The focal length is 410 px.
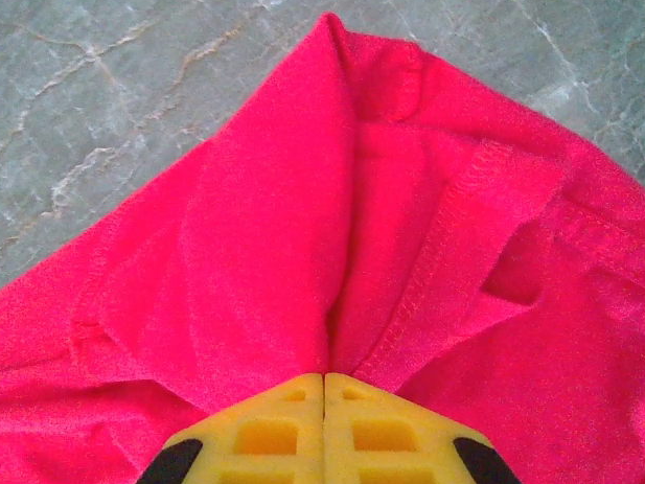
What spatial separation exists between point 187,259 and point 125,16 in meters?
0.112

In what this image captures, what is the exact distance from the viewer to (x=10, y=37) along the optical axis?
18.4 centimetres

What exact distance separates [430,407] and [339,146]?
0.084 m

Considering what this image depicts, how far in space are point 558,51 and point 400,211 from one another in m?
0.073

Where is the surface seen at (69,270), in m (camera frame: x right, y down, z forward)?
(-0.104, 0.012, 0.167)

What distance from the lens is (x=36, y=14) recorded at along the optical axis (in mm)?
180

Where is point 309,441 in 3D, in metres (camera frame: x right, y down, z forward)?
(-0.002, 0.031, 0.064)

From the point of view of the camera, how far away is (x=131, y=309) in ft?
0.484

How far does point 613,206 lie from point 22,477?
0.245m

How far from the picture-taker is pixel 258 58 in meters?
0.153

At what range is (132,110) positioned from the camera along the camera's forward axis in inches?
6.66

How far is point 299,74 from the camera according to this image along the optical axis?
0.420 feet

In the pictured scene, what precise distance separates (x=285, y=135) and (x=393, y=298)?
2.31 inches

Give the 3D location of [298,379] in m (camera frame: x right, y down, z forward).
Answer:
(-0.005, 0.029, 0.086)

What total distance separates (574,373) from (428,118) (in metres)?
0.091

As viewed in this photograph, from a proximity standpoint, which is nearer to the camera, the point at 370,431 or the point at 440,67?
the point at 370,431

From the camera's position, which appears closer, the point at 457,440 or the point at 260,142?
the point at 457,440

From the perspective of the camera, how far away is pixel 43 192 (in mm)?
184

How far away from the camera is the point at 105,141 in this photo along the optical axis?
0.569 ft

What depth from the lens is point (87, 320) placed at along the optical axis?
0.159 m

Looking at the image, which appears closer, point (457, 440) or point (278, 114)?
point (457, 440)
